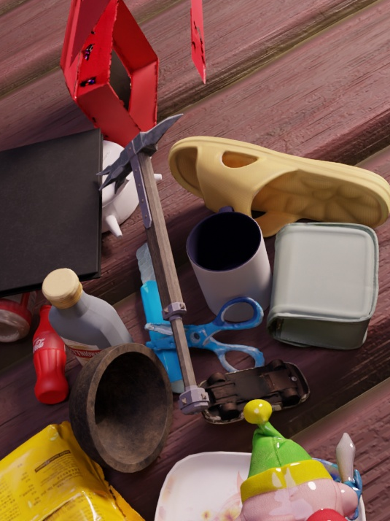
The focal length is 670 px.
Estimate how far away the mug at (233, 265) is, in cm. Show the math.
Endpoints: (208, 216), (249, 318)
Real size ≈ 12.0 cm
Size in pixels = √((249 - 208)² + (318 - 216)²) = 110 px
Distance = focal length × real size / size in pixels = 670 × 12.0 / 110 = 73.1 cm
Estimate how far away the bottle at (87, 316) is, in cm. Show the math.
Endpoints: (50, 272), (107, 348)
Real size ≈ 9.7 cm
Size in pixels = √((107 - 50)² + (348 - 272)²) = 95 px
Distance = focal length × real size / size in pixels = 670 × 9.7 / 95 = 68.4 cm
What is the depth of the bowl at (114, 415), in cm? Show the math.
Endpoints: (128, 342), (128, 473)
Real size ≈ 12.8 cm
Size in pixels = 473 - 342 = 131 px
Distance = focal length × real size / size in pixels = 670 × 12.8 / 131 = 65.5 cm
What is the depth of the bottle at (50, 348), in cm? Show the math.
Endpoints: (47, 304), (51, 405)
Real size ≈ 11.4 cm
Size in pixels = √((51 - 47)² + (405 - 304)²) = 101 px
Distance = focal length × real size / size in pixels = 670 × 11.4 / 101 = 75.6 cm
